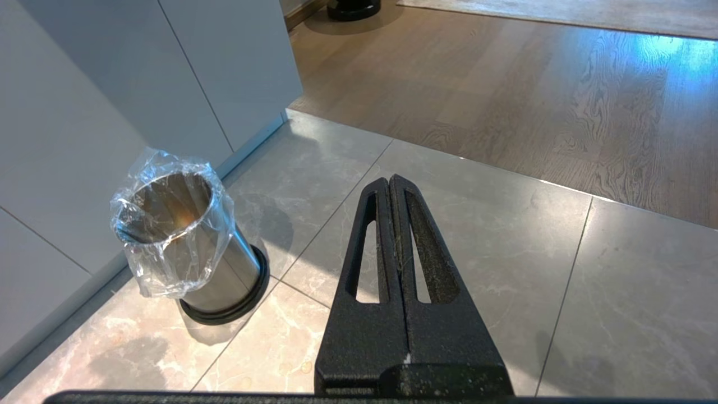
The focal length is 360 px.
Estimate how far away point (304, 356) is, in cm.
74.8
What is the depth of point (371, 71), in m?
1.441
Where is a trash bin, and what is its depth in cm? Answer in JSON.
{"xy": [198, 265], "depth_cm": 65.6}
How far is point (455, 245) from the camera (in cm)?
88.1
